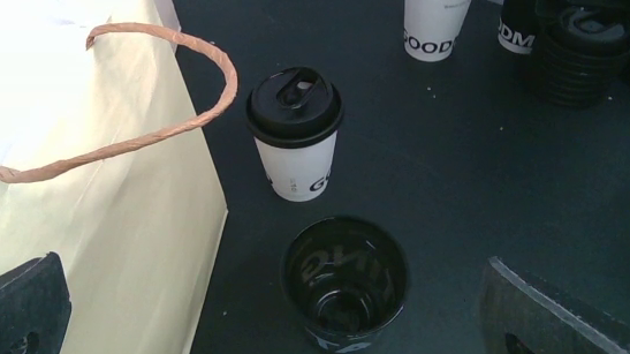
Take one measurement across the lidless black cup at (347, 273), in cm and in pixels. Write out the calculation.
Actual size ≈ 8.9 cm
Edge pixels: (301, 324), (386, 233)
Size in pixels = √((386 - 301)² + (324 - 233)²) = 125 px
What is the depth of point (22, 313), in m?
0.080
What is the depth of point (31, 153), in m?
0.175
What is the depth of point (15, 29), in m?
0.278
